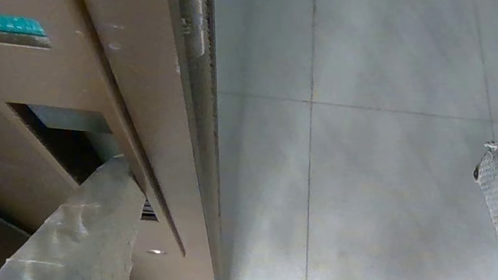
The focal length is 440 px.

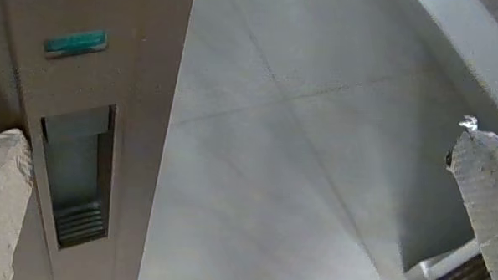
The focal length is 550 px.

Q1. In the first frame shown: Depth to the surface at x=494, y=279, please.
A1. I'd estimate 1.20 meters.

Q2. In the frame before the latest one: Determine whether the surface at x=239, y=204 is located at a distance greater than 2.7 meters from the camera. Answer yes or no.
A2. No.

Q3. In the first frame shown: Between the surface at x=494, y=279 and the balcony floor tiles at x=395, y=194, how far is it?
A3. Around 0.37 meters.

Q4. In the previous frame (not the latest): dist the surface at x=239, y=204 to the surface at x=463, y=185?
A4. Looks like 0.70 meters.

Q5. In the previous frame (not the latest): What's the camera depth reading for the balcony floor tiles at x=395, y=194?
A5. 1.30 meters, roughly.

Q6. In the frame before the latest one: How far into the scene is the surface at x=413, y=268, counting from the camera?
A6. The depth is 1.21 meters.

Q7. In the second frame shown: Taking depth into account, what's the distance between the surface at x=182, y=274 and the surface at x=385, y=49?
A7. Roughly 1.02 meters in a straight line.

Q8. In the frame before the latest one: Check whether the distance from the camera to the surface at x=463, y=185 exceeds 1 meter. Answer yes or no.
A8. Yes.

